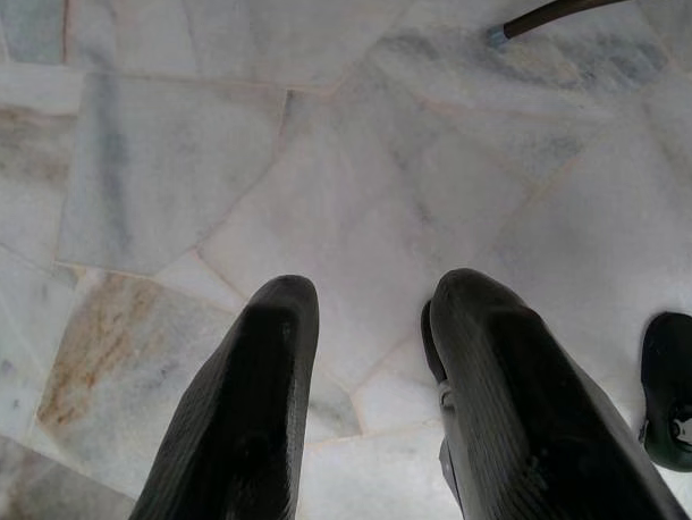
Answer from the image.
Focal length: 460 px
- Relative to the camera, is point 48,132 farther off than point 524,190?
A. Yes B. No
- A. Yes
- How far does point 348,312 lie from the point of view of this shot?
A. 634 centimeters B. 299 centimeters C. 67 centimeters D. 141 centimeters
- C. 67 centimeters
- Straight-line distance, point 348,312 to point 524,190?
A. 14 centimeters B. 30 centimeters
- B. 30 centimeters
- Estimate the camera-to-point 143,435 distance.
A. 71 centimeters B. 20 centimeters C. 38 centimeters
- A. 71 centimeters
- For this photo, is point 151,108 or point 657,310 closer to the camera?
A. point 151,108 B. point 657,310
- B. point 657,310
